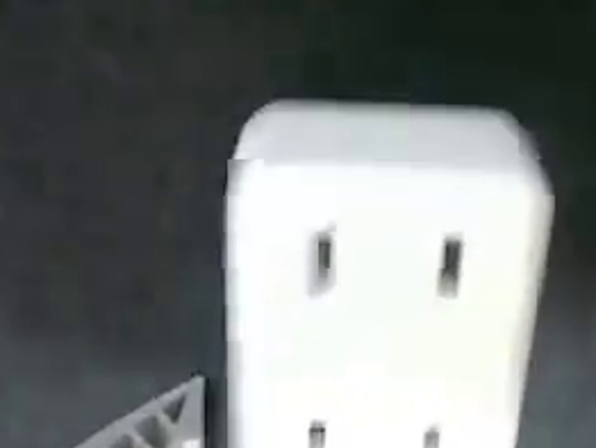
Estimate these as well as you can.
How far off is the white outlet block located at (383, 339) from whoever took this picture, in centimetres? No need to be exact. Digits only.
12

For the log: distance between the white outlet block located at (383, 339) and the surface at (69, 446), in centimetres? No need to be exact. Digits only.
6

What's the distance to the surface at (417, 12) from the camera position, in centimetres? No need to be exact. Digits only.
13

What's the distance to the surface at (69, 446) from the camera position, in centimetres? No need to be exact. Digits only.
15

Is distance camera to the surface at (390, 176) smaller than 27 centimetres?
Yep

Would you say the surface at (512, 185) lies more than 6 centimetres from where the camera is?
Yep

